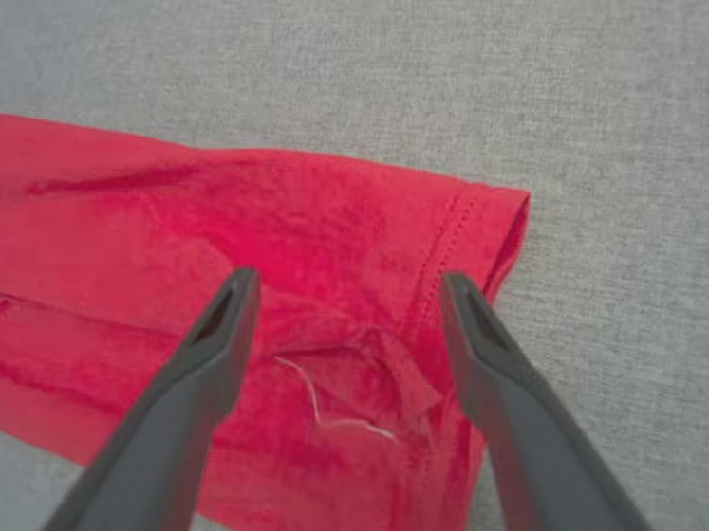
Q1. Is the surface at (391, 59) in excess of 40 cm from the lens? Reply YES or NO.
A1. NO

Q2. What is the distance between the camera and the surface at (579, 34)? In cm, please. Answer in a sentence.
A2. The distance between the lens and the surface at (579, 34) is 16.7 cm.

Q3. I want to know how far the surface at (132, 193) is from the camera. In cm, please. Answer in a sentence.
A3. From the lens, the surface at (132, 193) is about 19.1 cm away.

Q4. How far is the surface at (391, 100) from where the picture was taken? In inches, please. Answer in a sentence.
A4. Measured from the camera, the surface at (391, 100) is 7.0 in away.

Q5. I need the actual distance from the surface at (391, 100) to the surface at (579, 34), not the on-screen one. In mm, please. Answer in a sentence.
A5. The surface at (391, 100) and the surface at (579, 34) are 70 mm apart.

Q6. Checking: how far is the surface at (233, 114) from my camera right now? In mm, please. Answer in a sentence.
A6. The surface at (233, 114) has a depth from the camera of 197 mm.

